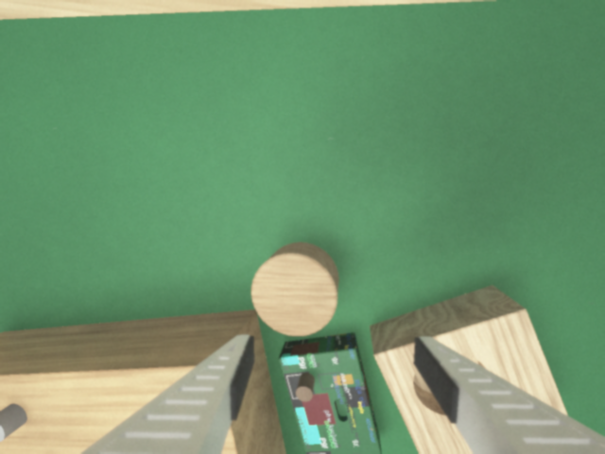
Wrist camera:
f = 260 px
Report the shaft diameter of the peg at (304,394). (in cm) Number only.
0.9
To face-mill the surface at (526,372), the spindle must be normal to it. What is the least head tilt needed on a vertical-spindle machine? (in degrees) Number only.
0
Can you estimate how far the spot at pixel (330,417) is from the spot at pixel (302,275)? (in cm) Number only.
9.2
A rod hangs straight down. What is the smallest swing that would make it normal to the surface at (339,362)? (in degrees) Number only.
0
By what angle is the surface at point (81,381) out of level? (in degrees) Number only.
0
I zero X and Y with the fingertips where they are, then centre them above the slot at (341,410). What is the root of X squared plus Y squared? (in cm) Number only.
7.2
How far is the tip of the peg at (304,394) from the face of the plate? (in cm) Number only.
1.1
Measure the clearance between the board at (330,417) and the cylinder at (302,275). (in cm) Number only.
1.7
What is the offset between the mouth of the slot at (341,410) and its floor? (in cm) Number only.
0.4
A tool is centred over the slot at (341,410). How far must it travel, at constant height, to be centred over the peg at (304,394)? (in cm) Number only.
2.6
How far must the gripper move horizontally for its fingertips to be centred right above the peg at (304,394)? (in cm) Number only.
5.7
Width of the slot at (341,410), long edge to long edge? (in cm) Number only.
0.6
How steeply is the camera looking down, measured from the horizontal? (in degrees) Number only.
76
